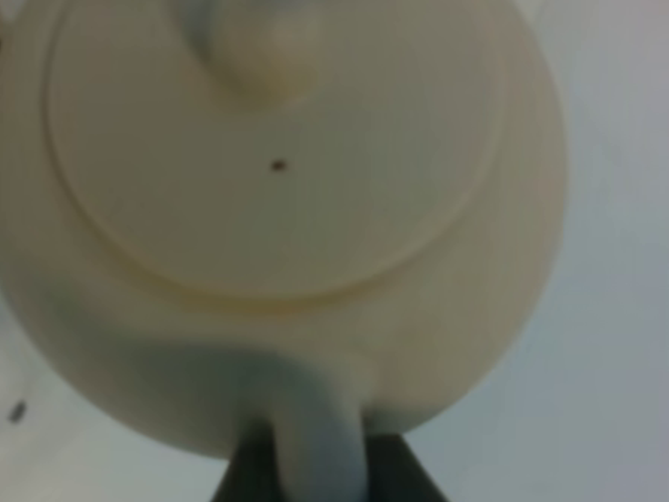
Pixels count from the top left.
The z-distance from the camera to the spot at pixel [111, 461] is 36 cm.
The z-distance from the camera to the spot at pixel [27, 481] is 32 cm.
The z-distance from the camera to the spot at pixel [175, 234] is 12 cm.
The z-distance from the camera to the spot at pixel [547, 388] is 47 cm.
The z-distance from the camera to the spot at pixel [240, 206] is 13 cm.
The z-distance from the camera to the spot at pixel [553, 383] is 47 cm.
